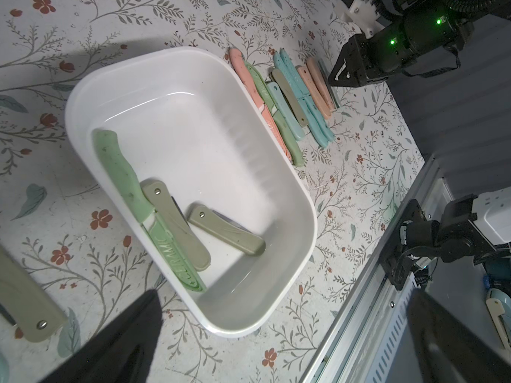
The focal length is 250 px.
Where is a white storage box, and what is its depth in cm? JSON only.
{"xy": [196, 117], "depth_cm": 30.9}
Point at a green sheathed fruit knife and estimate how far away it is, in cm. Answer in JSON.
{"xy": [127, 183], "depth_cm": 24.1}
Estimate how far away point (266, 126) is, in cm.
28.8
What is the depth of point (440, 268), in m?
0.575
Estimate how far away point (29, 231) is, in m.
0.199
